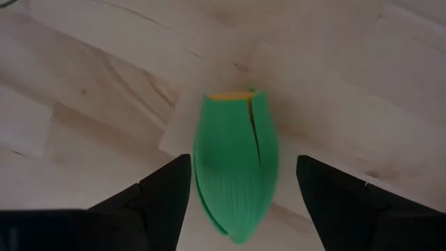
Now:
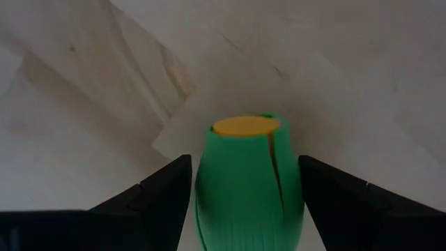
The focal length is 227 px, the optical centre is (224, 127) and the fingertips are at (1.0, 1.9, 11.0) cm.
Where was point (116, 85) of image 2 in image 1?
[121, 110]
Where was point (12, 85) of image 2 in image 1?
[49, 130]
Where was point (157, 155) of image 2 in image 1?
[162, 154]
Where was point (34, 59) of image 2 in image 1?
[60, 106]
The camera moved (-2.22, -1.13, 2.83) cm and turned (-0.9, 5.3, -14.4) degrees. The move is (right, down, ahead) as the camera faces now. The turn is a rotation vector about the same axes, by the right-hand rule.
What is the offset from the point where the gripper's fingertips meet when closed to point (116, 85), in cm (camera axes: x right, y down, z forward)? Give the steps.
In image 1: (121, 110)
Lens distortion: small
Corrected for the turn = (121, 110) rotated by (0.9, -5.3, 14.4) degrees = (103, 77)
Parallax in x = 103 - 116 = -13 px
Pixels from centre = 103 - 224 = -121 px
Depth = (focal length * move right - pixels from centre * move ahead) / parallax = (227 * (-2.22) - (-121) * 2.83) / (-13) = (-503.94 - (-342.43)) / (-13) = -161.51 / (-13) = 12.4 cm
Right of the camera = (x - centre x) * depth / focal length = (116 - 224) * 12.4 / 227 = -5.9 cm
Down from the camera = (y - centre y) * depth / focal length = (85 - 127) * 12.4 / 227 = -2.3 cm
From the fingertips = (right, down, depth) - fingertips = (-5.9, -2.3, 12.4) - (1.0, 1.9, 11.0) = (-6.9, -4.2, 1.4) cm
Is that point where the fingertips would close? no
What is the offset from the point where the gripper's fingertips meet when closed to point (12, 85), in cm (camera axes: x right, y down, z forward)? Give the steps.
In image 1: (49, 130)
Lens distortion: small
Corrected for the turn = (49, 130) rotated by (0.9, -5.3, 14.4) degrees = (19, 77)
Parallax in y = 77 - 85 = -8 px, too small to triangulate
Estimated depth: about 12.3 cm
Right of the camera: about -11.7 cm
Down from the camera: about -2.3 cm
From the fingertips = (right, down, depth) - fingertips = (-11.7, -2.3, 12.3) - (1.0, 1.9, 11.0) = (-12.7, -4.2, 1.3) cm
Is that point where the fingertips would close? no
